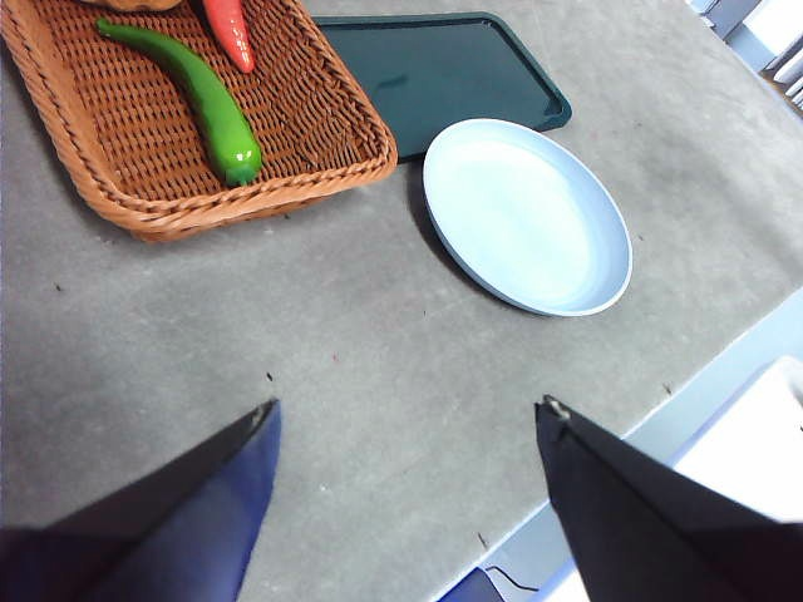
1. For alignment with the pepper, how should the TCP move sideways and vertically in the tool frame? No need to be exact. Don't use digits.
left thirteen centimetres, up six centimetres
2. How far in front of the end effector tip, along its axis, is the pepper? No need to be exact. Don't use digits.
twenty-eight centimetres
